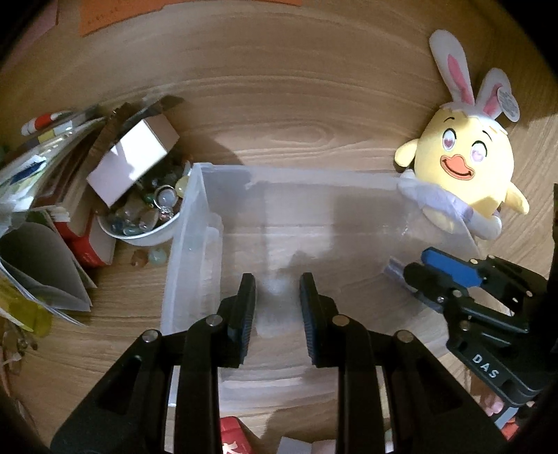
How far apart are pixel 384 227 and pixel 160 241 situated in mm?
241

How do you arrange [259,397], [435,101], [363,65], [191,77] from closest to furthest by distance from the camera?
1. [259,397]
2. [191,77]
3. [363,65]
4. [435,101]

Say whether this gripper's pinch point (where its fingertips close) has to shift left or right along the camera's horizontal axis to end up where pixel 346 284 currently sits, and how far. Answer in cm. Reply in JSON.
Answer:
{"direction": "right", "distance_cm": 6.5}

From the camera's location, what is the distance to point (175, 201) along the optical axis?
161mm

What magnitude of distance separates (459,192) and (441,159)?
0.159ft

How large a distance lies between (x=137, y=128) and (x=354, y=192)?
0.630 feet

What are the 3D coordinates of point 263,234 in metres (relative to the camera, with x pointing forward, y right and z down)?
(0.216, -0.015, 0.009)

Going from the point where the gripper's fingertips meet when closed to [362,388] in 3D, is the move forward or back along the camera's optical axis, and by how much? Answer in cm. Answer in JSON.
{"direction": "back", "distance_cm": 8.6}

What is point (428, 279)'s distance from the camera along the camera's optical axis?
4.74 inches

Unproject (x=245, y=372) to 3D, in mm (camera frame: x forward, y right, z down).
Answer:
(136, -26, 114)

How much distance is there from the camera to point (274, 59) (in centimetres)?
15.7

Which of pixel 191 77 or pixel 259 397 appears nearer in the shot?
pixel 259 397

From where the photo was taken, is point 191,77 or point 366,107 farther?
point 366,107

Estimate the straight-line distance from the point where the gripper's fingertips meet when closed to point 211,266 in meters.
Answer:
0.074

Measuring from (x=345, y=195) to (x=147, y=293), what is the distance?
0.209m

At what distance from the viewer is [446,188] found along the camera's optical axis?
0.198 m

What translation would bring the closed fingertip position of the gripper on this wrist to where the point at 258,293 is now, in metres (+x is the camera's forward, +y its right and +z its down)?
(0.049, -0.018, 0.024)

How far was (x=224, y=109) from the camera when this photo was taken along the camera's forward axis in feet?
0.617

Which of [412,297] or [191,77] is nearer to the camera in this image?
[191,77]

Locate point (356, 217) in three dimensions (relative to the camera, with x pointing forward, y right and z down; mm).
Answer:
(223, 85, -9)

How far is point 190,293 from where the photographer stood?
12.2 centimetres

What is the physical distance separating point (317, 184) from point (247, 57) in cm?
13.7

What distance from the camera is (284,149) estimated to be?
246 millimetres

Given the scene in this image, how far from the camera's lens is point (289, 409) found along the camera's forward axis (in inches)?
4.75

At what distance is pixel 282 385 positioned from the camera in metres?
0.133

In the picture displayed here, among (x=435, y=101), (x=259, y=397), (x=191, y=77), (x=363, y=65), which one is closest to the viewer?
(x=259, y=397)

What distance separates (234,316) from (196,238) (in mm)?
85
